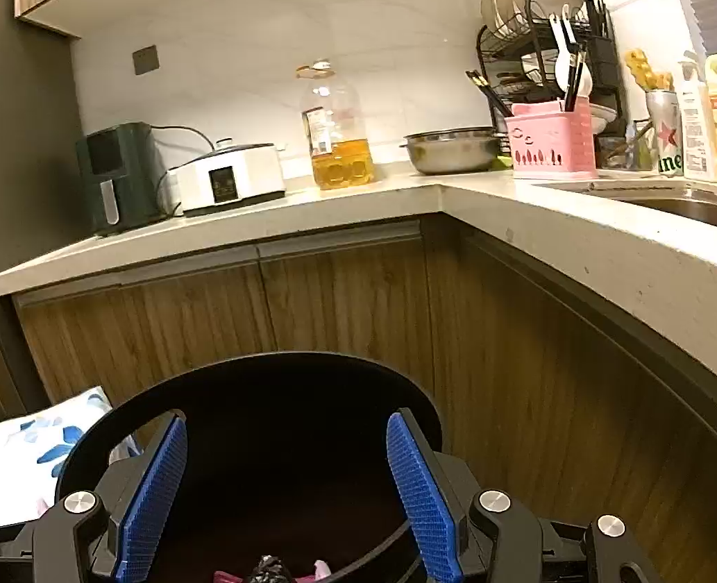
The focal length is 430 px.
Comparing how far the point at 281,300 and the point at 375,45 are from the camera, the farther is the point at 375,45.
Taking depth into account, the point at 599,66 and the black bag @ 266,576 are 1113 millimetres apart.
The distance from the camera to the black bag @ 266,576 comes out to 247 millimetres.
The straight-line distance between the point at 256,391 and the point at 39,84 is 1223 millimetres.
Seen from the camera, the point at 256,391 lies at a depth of 320 millimetres.
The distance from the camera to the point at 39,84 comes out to 868 millimetres.
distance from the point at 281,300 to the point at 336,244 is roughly 143 millimetres
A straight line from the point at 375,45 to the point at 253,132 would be 465 millimetres long.
